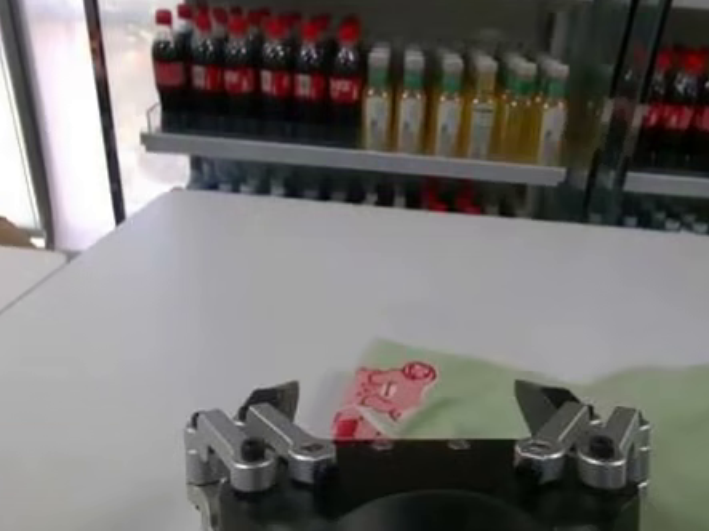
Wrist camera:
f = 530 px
### Pixel x=623, y=61 or the point at x=698, y=443, farther from camera?
Pixel x=623, y=61

### For pixel x=596, y=112 and pixel x=658, y=367, which is farther from the camera?
Pixel x=596, y=112

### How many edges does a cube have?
A cube has twelve edges.

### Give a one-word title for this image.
Gripper

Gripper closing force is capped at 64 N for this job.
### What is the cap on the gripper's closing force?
The closing force is capped at 64 N.

### I'd like the distance from the camera to pixel x=12, y=488. (Unit: cm) No need to be exact. Write numbers in words.
Twenty-five centimetres

### Pixel x=572, y=192 — depth, in cm? No need to be exact. Write numbers in words.
One hundred five centimetres

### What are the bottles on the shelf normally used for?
Holding drinks

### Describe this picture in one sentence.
A robot gripper is over a white table with a pale green cloth that has a red and pink design on it, and shelves of bottled drinks stand behind the table.

